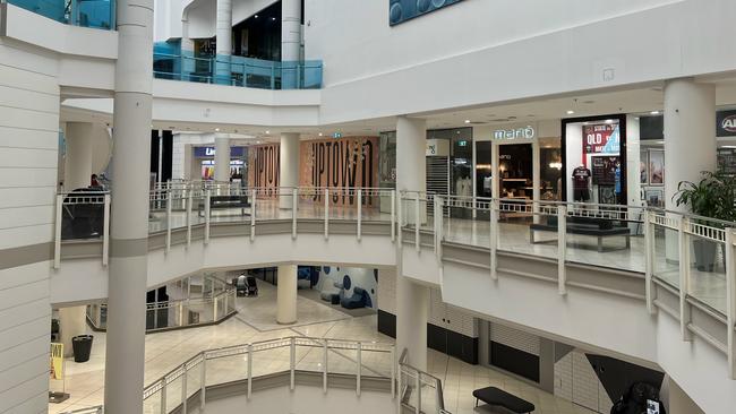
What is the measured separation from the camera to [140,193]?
8023 millimetres

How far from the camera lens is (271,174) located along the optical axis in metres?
28.8

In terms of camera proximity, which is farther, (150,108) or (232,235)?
(232,235)

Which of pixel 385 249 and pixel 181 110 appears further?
pixel 181 110

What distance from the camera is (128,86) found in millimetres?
7898

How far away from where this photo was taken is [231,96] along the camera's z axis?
1544cm

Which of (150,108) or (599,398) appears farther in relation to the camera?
(599,398)

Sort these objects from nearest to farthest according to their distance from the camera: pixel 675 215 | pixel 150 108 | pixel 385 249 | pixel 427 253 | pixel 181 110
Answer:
pixel 675 215 → pixel 150 108 → pixel 427 253 → pixel 385 249 → pixel 181 110

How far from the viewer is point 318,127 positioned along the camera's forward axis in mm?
16016

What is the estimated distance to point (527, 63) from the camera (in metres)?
9.45

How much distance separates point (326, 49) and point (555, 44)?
8457 mm

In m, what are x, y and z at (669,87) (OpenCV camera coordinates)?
(4.49, -1.78, 7.39)

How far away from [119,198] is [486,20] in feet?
25.7

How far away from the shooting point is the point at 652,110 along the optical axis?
11.5 metres

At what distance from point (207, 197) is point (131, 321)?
4079 mm

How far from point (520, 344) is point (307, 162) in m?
13.8

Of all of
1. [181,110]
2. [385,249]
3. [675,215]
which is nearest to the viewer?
[675,215]

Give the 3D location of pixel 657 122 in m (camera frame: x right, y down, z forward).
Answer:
(7.04, -2.05, 12.09)

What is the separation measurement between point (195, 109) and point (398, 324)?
880 cm

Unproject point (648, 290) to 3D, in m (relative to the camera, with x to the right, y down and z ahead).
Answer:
(3.34, 0.99, 5.92)

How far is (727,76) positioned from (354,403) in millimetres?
9958

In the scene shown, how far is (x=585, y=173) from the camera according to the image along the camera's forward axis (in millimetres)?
13031

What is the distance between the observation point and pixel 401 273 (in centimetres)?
1173
